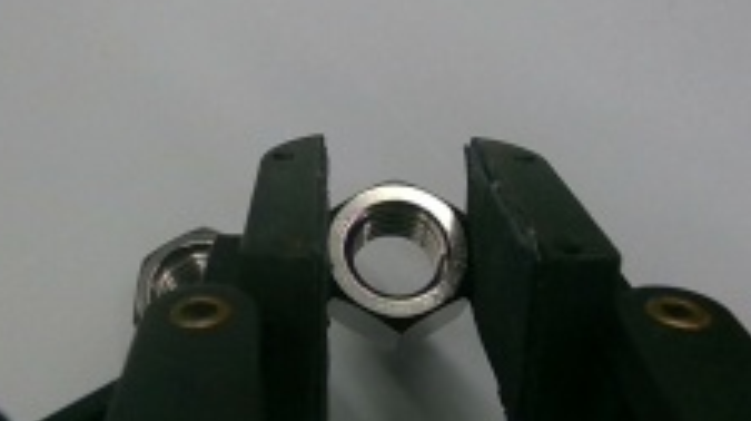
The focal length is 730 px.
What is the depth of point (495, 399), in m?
0.12
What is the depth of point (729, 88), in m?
0.15
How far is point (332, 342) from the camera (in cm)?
11.9
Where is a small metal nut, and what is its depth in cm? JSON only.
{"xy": [392, 212], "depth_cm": 9.4}
